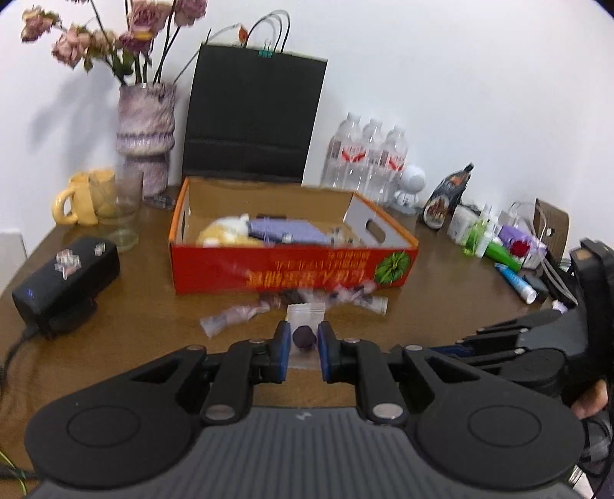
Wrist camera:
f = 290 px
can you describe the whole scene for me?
a black two-jaw gripper reaches over a brown wooden table with an open red box on it and some wrapper-like bits in front. behind and around the box are a vase of dried-looking flowers, a black bag, a yellow mug, a clear glass and some plastic bottles. another black gripper device comes in from the right, with part of a hand near it.
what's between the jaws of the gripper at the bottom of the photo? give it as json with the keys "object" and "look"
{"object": "small wrapper-like item", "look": "whitish and see-through with a dark spot"}
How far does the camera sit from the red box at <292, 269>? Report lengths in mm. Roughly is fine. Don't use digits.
Three hundred thirty-eight millimetres.
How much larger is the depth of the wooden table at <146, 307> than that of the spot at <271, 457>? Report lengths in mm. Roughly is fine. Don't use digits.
Two hundred thirty-nine millimetres.
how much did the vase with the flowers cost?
i can't tell its price from a photo.
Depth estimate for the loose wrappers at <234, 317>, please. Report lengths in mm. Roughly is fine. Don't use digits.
Two hundred ninety-nine millimetres.
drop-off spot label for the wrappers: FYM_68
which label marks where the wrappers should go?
the wrappers should go to the spot labelled FYM_68.
